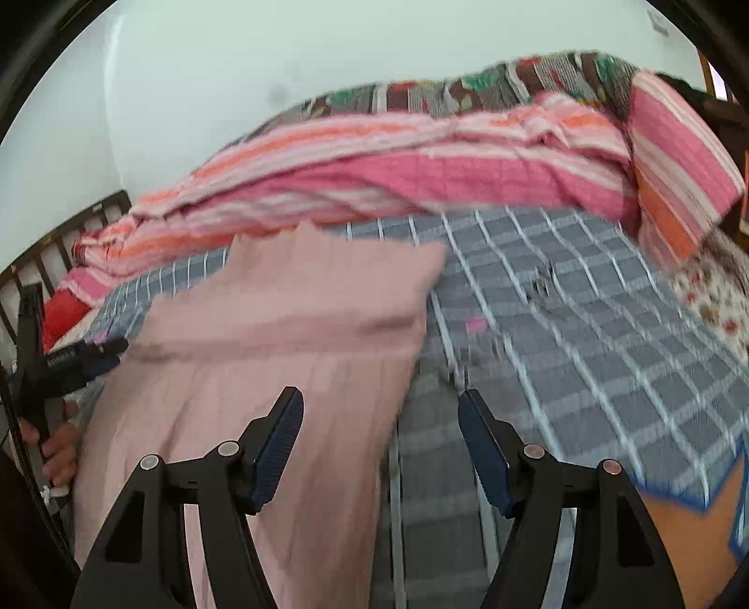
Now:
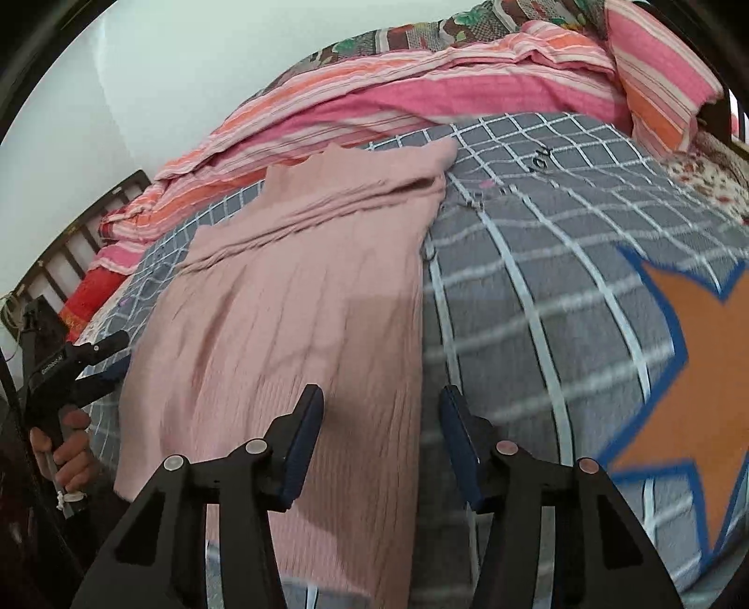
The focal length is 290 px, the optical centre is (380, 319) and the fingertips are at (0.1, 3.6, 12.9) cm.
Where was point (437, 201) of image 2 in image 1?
[413, 359]
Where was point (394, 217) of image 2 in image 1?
[361, 378]
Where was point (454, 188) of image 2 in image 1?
[436, 328]
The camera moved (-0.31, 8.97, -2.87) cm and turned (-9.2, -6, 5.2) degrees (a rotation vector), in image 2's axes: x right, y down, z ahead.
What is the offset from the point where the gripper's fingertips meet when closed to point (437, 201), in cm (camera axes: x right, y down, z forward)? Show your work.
In image 1: (413, 359)
Lens distortion: too large to triangulate
Estimated depth ≈ 21.7 cm
Right of the camera ≈ 4.6 cm
Down from the camera ≈ -9.6 cm
From the fingertips = (right, down, depth) - fingertips = (4.6, -9.6, 21.7) - (0.1, 3.6, 12.9) = (4.5, -13.2, 8.8) cm
If I closed now, would that point be between the fingertips? no
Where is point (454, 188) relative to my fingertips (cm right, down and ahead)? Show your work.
In image 1: (436, 328)
Lens distortion: too large to triangulate
Estimated depth ≈ 24.3 cm
Right of the camera ≈ 6.9 cm
Down from the camera ≈ -12.2 cm
From the fingertips = (right, down, depth) - fingertips = (6.9, -12.2, 24.3) - (0.1, 3.6, 12.9) = (6.8, -15.8, 11.4) cm
If I closed now, would that point be between the fingertips? no
